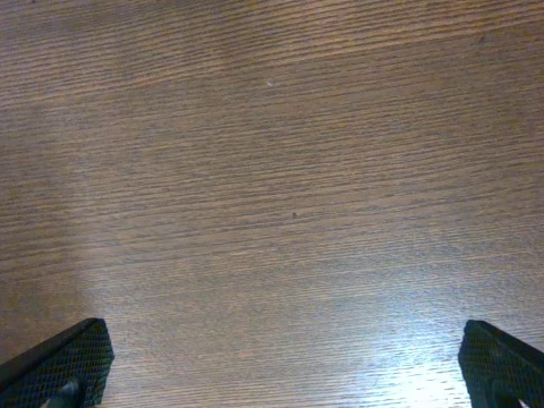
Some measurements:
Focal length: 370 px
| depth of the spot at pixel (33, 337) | 0.240 m |
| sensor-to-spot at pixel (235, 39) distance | 0.209 m |
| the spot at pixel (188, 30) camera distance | 0.211 m |
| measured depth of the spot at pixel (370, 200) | 0.214 m |
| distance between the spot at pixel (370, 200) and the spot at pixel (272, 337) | 0.103 m |
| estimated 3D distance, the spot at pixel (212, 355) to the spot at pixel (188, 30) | 0.197 m |
